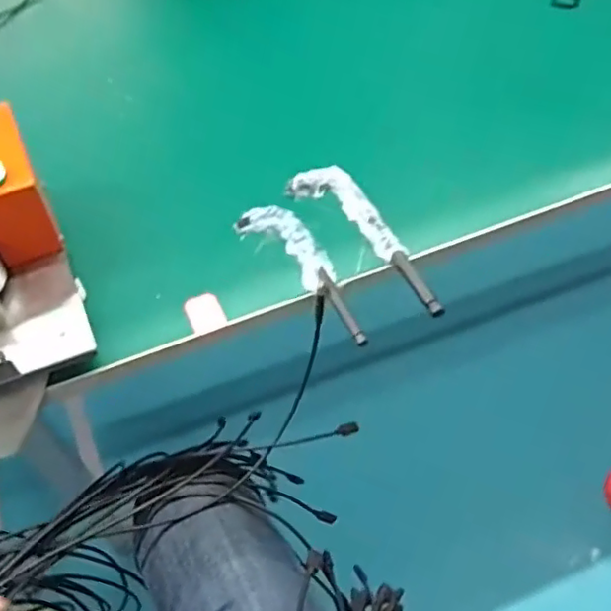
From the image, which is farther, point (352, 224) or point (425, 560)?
point (425, 560)

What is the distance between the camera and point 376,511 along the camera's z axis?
1.720 metres

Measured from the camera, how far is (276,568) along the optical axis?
0.471 meters

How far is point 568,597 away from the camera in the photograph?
4.037ft

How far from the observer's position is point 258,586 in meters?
0.459

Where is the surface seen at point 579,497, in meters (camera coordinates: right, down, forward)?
(0.763, 0.552, 1.702)

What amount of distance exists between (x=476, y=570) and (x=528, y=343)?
2.229 ft

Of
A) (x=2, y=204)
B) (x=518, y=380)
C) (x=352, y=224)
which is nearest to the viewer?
(x=2, y=204)

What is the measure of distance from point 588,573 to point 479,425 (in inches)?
20.73

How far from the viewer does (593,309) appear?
163.2cm

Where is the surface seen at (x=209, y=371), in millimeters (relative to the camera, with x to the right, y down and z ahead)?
(-199, 143, 1217)

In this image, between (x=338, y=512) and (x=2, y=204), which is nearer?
(x=2, y=204)

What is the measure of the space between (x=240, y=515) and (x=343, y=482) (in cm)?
126.6

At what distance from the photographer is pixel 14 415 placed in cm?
41.8

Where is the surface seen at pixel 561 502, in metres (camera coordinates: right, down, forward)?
(0.716, 0.569, 1.706)

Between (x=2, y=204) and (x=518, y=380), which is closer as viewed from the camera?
(x=2, y=204)

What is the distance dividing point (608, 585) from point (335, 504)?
73.4 centimetres

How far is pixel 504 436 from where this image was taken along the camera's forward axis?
170.6 centimetres

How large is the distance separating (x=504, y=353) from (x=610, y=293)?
0.302 metres

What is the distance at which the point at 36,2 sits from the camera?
0.788 meters

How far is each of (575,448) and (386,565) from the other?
2.051ft

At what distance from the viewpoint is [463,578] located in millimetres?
1720

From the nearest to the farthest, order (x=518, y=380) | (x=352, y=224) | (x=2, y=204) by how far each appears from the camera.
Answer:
(x=2, y=204)
(x=352, y=224)
(x=518, y=380)
